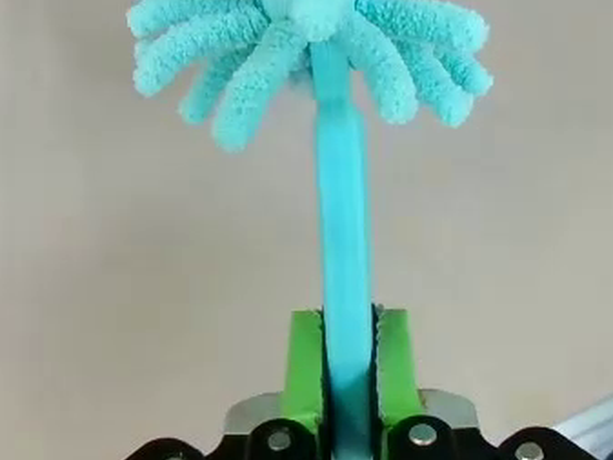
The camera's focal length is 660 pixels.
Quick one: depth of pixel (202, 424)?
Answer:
42.6 centimetres.
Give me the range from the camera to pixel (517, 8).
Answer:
41.4 centimetres.
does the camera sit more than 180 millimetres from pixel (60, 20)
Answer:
Yep.
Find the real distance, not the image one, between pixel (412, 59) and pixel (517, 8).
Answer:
33.4 centimetres.
